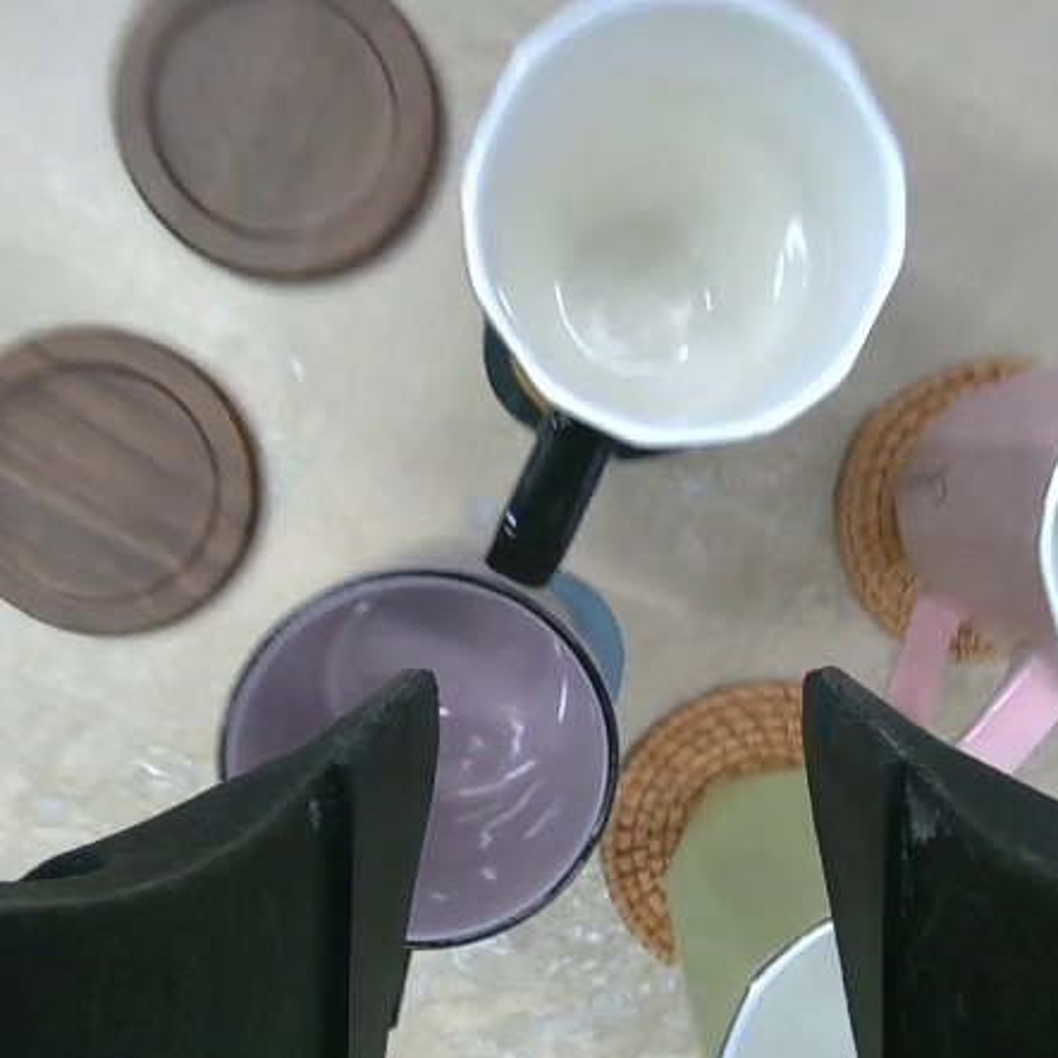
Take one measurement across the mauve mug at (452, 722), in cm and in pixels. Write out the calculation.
Physical size ≈ 8.5 cm
Edge pixels: (316, 598), (591, 849)
Size in pixels = √((591 − 316)² + (849 − 598)²) = 372 px
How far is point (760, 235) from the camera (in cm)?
23.3
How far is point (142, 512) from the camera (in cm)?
27.5
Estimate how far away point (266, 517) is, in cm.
28.4
